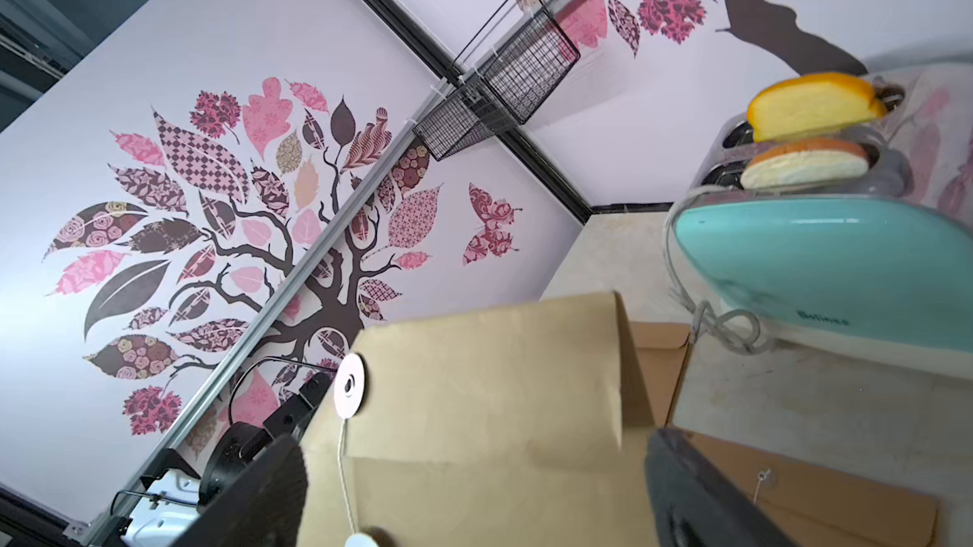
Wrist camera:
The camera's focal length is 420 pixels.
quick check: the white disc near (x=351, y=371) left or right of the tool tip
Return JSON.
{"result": "left"}

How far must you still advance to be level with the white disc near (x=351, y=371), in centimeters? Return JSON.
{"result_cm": 7.5}

